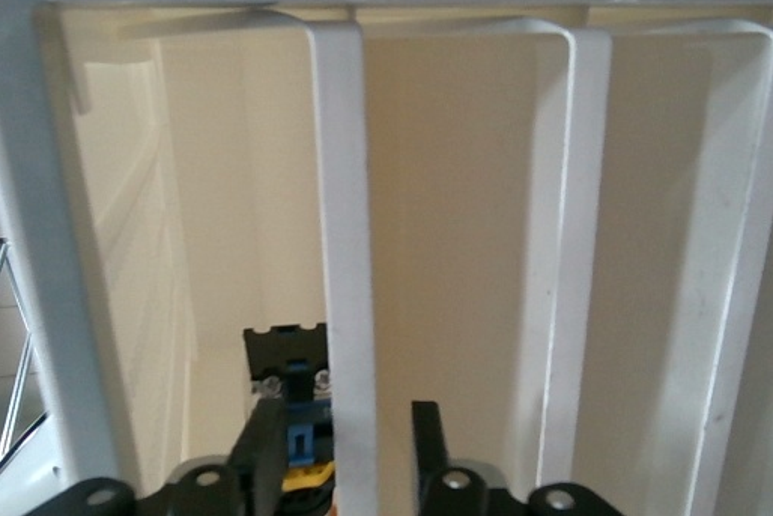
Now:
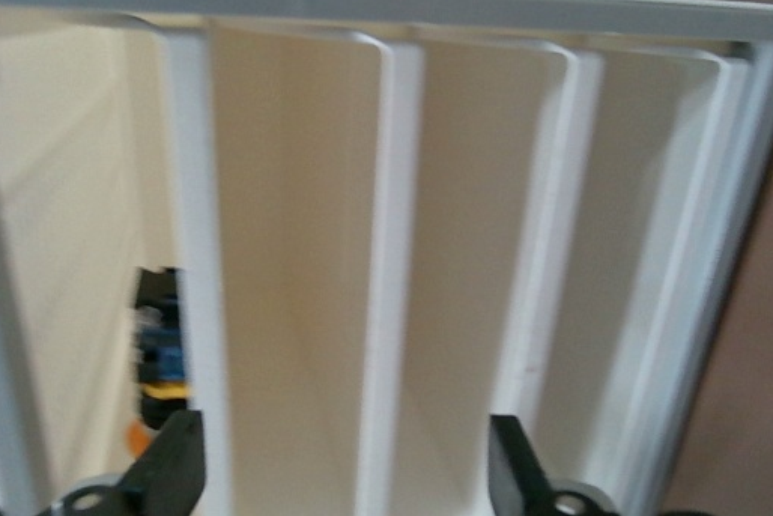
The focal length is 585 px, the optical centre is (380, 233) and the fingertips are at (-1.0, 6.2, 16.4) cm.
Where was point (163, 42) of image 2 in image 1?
[311, 40]
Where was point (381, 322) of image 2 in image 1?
[552, 375]
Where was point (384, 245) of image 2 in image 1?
[558, 280]
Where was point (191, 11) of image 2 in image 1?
out of view
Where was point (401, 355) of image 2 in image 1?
[573, 413]
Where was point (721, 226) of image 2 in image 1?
out of view
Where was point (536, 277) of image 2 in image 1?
[721, 306]
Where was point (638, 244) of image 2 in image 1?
out of view
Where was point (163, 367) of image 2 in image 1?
[289, 450]
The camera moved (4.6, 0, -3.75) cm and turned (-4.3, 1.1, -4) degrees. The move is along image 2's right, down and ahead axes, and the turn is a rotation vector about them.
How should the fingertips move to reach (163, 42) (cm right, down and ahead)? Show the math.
In image 1: (311, 40)
Lens distortion: small
With the camera's turn undone = (311, 40) rotated by (4.3, -1.1, 4) degrees = (313, -15)
Shift in x = 313 - 163 = 150 px
Pixels from centre = 313 - 380 = -67 px
Depth = (focal length * move right - pixels from centre * move ahead) / shift = (585 * 4.6 - (-67) * (-3.75)) / 150 = (2691 - 251.25) / 150 = 2439.75 / 150 = 16.3 cm
Right of the camera = (x - centre x) * depth / focal length = (163 - 380) * 16.3 / 585 = -6.0 cm
Down from the camera = (y - centre y) * depth / focal length = (42 - 233) * 16.3 / 585 = -5.3 cm
From the fingertips = (right, down, depth) - fingertips = (-6.0, -5.3, 16.3) - (-1.0, 6.2, 16.4) = (-5.0, -11.5, -0.1) cm
If I closed now, would that point be between the fingertips? no
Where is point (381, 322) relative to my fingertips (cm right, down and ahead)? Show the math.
In image 1: (552, 375)
Lens distortion: small
With the camera's turn undone = (552, 375) rotated by (4.3, -1.1, 4) degrees = (529, 340)
Shift in x = 529 - 381 = 148 px
Pixels from centre = 529 - 380 = 149 px
Depth = (focal length * move right - pixels from centre * move ahead) / shift = (585 * 4.6 - 149 * (-3.75)) / 148 = (2691 - (-558.75)) / 148 = 3249.75 / 148 = 22.0 cm
Right of the camera = (x - centre x) * depth / focal length = (381 - 380) * 22.0 / 585 = 0.0 cm
Down from the camera = (y - centre y) * depth / focal length = (322 - 233) * 22.0 / 585 = 3.3 cm
From the fingertips = (right, down, depth) - fingertips = (0.0, 3.3, 22.0) - (-1.0, 6.2, 16.4) = (1.0, -2.9, 5.6) cm
If I closed now, would that point be between the fingertips? no
